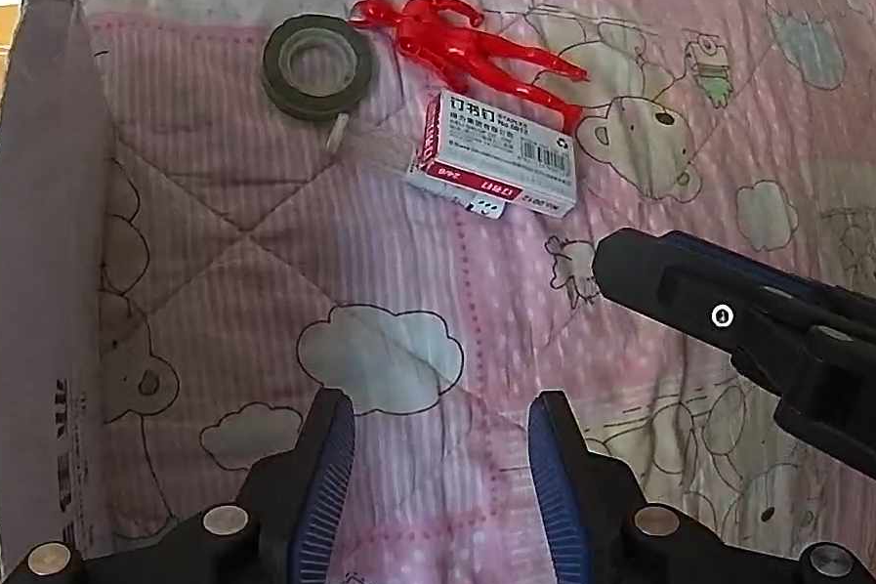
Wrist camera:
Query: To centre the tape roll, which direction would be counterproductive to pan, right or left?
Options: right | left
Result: right
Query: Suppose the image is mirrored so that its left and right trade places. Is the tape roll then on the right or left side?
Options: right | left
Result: right
